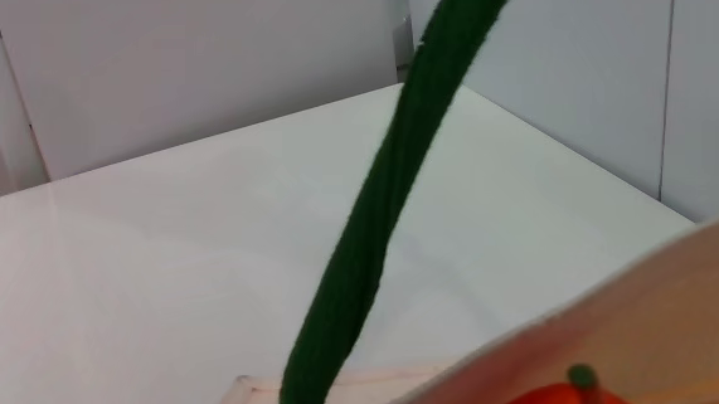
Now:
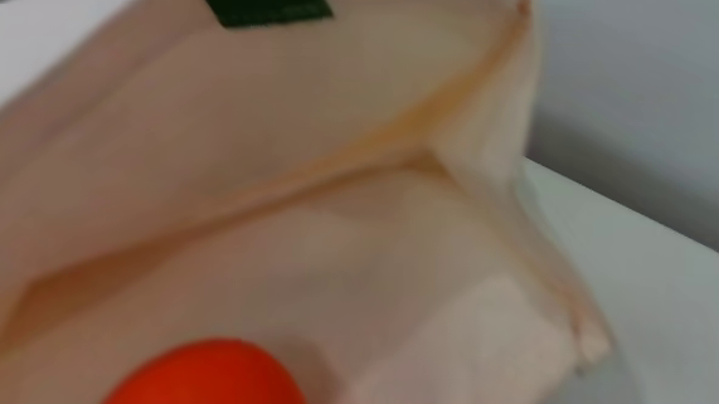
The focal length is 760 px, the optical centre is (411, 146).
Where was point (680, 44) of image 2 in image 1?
out of view
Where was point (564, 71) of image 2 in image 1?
out of view
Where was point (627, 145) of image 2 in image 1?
out of view
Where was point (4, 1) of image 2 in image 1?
[319, 108]
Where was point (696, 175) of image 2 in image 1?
out of view
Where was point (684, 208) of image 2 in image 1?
out of view
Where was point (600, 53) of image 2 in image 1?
out of view
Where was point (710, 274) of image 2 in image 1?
out of view
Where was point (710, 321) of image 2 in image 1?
out of view
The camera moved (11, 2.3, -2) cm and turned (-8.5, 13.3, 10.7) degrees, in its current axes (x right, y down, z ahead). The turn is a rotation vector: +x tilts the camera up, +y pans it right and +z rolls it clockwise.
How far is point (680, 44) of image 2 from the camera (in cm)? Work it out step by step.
Match in image 1: out of view, so can't triangulate
Depth by eye ~ 38.7 cm
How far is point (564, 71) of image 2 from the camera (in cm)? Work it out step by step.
Match in image 1: out of view, so can't triangulate
Depth by eye ~ 45.2 cm
